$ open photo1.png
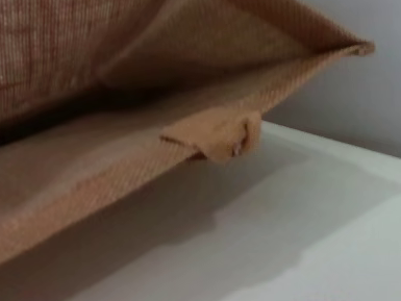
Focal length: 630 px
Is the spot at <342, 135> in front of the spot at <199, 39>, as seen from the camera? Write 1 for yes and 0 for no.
0
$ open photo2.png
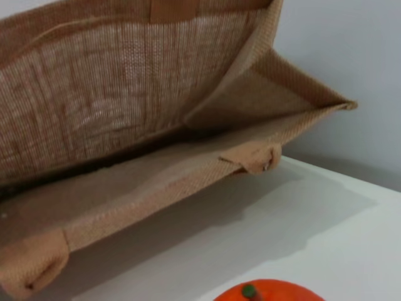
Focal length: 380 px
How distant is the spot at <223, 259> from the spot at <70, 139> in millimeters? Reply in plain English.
Straight-line distance, the spot at <70, 139> to the spot at <223, 259>: 200 mm.
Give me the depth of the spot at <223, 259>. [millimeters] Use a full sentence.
The spot at <223, 259> appears at a camera distance of 315 mm.
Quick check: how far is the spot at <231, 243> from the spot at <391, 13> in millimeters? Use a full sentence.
The spot at <231, 243> and the spot at <391, 13> sit about 269 mm from each other.
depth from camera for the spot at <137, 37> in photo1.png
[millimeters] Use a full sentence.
The distance between the camera and the spot at <137, 37> in photo1.png comes out to 416 mm.
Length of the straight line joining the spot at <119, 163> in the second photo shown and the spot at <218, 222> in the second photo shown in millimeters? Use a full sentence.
A straight line from the spot at <119, 163> in the second photo shown to the spot at <218, 222> in the second photo shown would be 152 mm long.
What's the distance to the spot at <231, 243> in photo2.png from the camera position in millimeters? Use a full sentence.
The spot at <231, 243> in photo2.png has a depth from the camera of 333 mm.
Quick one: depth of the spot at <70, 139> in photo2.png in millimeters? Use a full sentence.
Looking through the camera, the spot at <70, 139> in photo2.png is about 394 mm away.
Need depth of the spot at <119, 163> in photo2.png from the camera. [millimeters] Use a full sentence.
The distance from the camera to the spot at <119, 163> in photo2.png is 450 mm.
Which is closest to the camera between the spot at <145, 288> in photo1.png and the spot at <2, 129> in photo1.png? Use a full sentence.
Between the spot at <2, 129> in photo1.png and the spot at <145, 288> in photo1.png, the nearer to the camera turns out to be the spot at <145, 288> in photo1.png.
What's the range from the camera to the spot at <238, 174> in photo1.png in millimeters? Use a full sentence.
As far as I can tell, the spot at <238, 174> in photo1.png is 429 mm from the camera.
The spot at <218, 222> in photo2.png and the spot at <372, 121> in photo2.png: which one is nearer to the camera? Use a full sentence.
Of the two, the spot at <218, 222> in photo2.png and the spot at <372, 121> in photo2.png, the one nearest the camera is the spot at <218, 222> in photo2.png.
